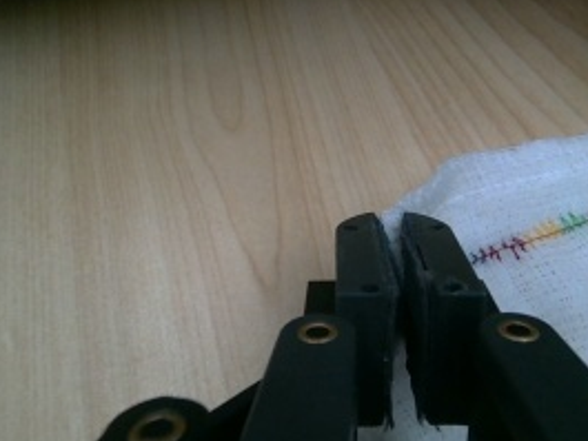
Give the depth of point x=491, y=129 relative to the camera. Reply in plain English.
The z-distance from the camera to point x=491, y=129 is 13.4 centimetres.
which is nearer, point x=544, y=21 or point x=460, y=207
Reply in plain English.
From the camera's viewpoint, the closer of point x=544, y=21 and point x=460, y=207 is point x=460, y=207.
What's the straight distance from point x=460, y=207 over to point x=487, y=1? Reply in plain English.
Point x=460, y=207 and point x=487, y=1 are 8.6 centimetres apart.
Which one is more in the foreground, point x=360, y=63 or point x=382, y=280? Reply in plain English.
In the comparison between point x=360, y=63 and point x=382, y=280, the closer to the camera is point x=382, y=280.
